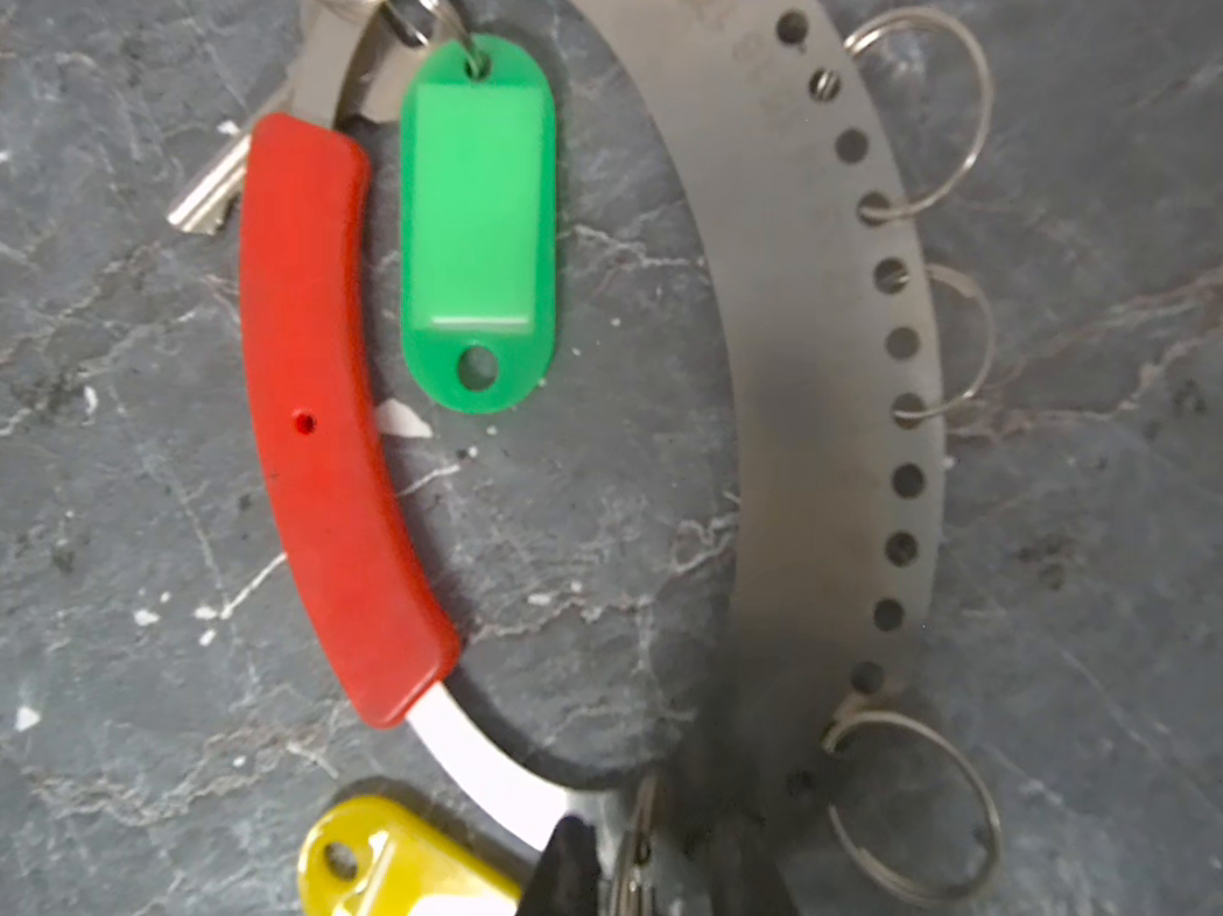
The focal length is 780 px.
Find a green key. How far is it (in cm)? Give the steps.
Location: (478, 226)
Edge pixels: (400, 224), (556, 224)
Apparent size = 556 − 400 = 156 px
True size ≈ 2.2 cm
Distance from the camera = focal length × true size / apparent size = 780 × 2.2 / 156 = 11.0 cm
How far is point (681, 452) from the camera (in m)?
0.109
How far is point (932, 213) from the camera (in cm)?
10.3
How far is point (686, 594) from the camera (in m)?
0.108
